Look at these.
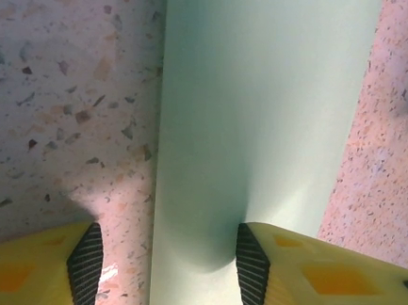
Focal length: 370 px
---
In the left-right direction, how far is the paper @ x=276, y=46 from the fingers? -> 2.7 cm to the right
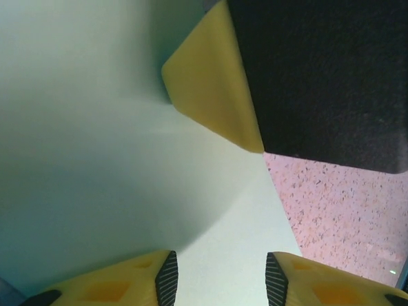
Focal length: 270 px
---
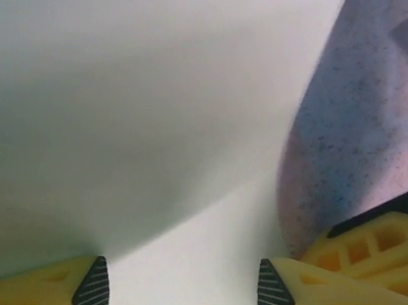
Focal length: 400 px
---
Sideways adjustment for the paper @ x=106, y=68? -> 1.8 cm to the left
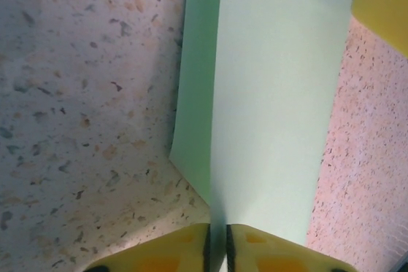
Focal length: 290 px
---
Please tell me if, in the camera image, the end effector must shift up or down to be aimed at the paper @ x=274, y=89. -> Up
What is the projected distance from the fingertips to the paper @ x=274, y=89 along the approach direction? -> 4.4 cm
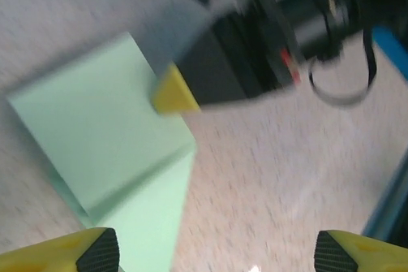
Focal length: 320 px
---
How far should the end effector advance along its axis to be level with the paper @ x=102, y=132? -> 13.6 cm
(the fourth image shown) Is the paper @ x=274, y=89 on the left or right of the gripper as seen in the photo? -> Right
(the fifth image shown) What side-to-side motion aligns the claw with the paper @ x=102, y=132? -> 8.5 cm to the left
